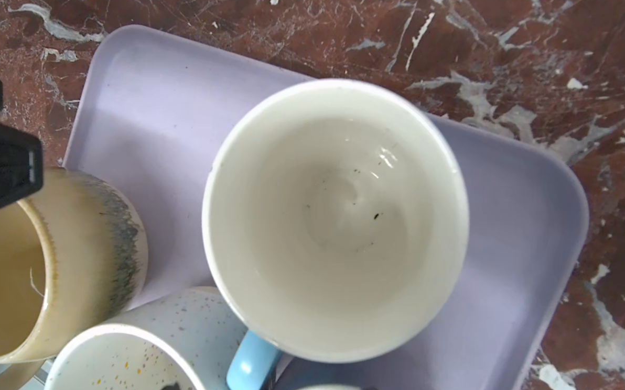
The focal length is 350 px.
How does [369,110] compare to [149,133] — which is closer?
[369,110]

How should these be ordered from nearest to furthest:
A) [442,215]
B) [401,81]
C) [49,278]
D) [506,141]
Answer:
[442,215] → [49,278] → [506,141] → [401,81]

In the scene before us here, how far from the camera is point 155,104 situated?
23.9cm

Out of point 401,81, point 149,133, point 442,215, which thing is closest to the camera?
point 442,215

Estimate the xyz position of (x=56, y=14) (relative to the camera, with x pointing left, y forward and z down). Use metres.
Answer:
(0.203, 0.258, -0.135)

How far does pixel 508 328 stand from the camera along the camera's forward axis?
20.0 centimetres

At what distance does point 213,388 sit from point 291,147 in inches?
3.73

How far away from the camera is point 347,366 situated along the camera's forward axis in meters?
0.148

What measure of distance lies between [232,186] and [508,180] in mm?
150

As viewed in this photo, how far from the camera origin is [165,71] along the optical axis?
237mm

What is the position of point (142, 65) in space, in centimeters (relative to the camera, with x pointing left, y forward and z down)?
(12.2, 24.1, -8.7)

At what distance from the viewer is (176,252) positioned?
23.4cm

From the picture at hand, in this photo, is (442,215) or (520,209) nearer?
(442,215)

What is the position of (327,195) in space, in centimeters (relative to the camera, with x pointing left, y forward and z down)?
(-0.7, 21.1, 0.1)

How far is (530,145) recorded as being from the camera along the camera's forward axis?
20.5cm

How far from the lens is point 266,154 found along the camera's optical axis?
0.453ft

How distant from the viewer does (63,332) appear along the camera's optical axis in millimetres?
160

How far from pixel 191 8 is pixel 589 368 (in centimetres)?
30.3

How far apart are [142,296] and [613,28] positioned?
12.08 inches

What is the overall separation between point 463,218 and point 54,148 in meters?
0.291

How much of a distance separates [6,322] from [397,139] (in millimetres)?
222

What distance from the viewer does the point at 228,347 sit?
157mm

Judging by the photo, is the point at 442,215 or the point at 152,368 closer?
the point at 442,215
